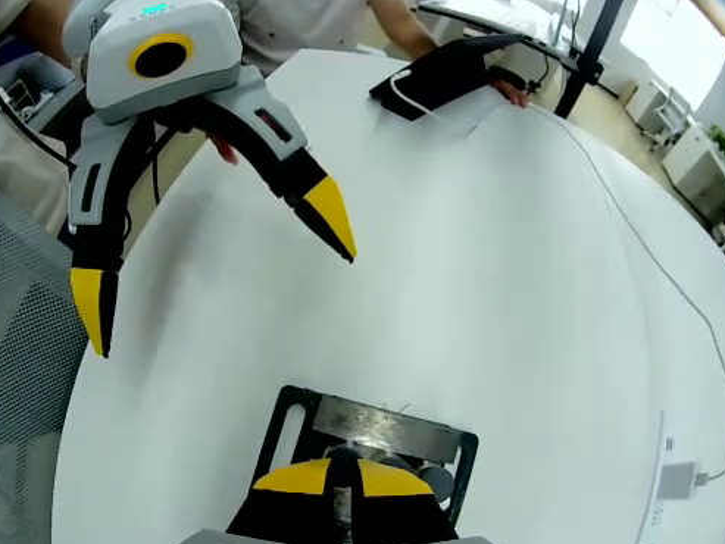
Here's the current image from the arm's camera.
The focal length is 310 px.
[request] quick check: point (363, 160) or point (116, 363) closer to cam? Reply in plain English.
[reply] When point (363, 160) and point (116, 363) are compared by distance to the camera, the closer is point (116, 363).
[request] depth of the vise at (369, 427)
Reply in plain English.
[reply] From the lens, the vise at (369, 427) is about 143 mm away.
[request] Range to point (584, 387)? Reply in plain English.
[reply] From the lens, point (584, 387) is about 201 mm away.
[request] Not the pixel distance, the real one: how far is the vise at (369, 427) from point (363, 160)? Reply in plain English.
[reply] The segment joining the vise at (369, 427) and point (363, 160) has a length of 239 mm.
